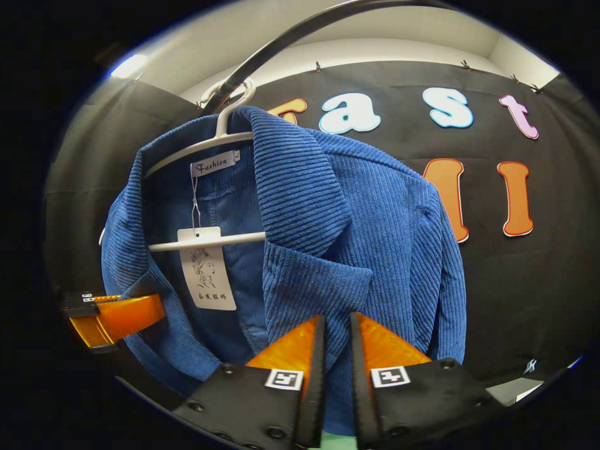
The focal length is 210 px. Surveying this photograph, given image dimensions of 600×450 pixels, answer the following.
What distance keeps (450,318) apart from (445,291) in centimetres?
3.7

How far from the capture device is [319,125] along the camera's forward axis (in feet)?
2.46

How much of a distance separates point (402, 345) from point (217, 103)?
0.30 m

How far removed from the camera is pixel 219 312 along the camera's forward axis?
0.20 m

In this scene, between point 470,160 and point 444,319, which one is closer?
point 444,319

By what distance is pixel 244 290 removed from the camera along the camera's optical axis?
19.0 cm

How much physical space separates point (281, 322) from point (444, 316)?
0.16 metres

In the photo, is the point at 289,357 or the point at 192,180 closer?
the point at 289,357

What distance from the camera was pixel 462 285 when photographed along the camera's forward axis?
0.465 ft

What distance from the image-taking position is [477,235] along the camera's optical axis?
476 millimetres

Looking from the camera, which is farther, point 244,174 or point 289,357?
point 244,174

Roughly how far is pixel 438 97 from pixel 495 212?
1.944ft

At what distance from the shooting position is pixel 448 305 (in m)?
0.14

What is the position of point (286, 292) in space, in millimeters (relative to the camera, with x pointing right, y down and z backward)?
(-11, 53, -132)

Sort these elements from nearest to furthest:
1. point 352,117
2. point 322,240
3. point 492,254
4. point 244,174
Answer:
point 322,240
point 244,174
point 492,254
point 352,117

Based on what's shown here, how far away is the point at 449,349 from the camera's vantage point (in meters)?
0.13

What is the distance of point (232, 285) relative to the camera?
0.19m

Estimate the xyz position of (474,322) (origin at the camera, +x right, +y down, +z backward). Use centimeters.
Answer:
(64.9, 43.6, -46.0)

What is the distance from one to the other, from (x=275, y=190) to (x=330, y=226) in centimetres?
4.8

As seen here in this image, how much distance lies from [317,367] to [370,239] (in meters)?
0.11

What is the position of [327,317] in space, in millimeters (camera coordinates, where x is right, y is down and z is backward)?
(18, 76, -130)

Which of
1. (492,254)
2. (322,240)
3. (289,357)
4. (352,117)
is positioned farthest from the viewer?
(352,117)

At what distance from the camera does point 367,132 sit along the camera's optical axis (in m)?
0.66
